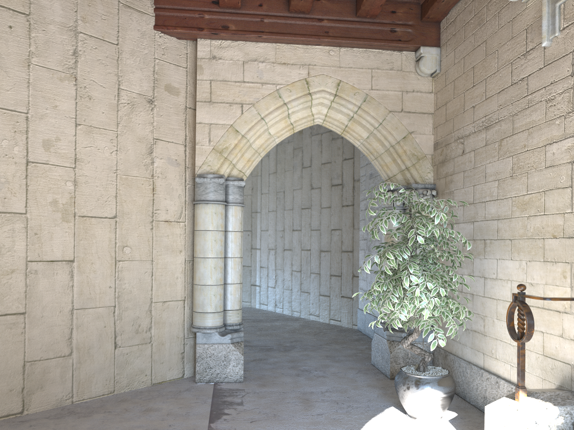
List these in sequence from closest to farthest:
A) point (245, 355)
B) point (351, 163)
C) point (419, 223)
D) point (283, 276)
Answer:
point (419, 223) < point (245, 355) < point (351, 163) < point (283, 276)

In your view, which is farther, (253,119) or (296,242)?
(296,242)

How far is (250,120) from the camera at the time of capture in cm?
431

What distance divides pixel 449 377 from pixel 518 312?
3.00ft

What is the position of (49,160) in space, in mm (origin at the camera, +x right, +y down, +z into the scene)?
(-1661, -539, 3466)

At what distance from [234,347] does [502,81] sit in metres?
2.88

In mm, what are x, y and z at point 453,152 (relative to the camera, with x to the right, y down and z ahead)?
(1373, -705, 4089)

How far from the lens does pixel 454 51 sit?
13.4 ft

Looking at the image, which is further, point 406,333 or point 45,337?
point 406,333

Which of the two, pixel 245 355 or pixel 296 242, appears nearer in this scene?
pixel 245 355

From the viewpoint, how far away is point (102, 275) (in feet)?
12.3

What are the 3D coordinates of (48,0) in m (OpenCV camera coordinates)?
(-1.66, -1.66, 3.46)

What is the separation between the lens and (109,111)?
380cm

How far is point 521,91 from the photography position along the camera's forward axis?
3.15m

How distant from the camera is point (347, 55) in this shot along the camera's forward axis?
14.5 ft

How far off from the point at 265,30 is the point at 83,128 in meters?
1.72

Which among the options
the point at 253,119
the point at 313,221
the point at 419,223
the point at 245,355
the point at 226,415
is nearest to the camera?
the point at 419,223

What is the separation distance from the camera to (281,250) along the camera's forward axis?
28.1 feet

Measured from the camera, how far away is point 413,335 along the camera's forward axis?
332 cm

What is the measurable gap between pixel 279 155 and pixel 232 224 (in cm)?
452

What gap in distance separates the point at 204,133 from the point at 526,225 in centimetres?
262

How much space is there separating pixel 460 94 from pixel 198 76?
2184 mm

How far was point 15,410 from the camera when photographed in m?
3.30
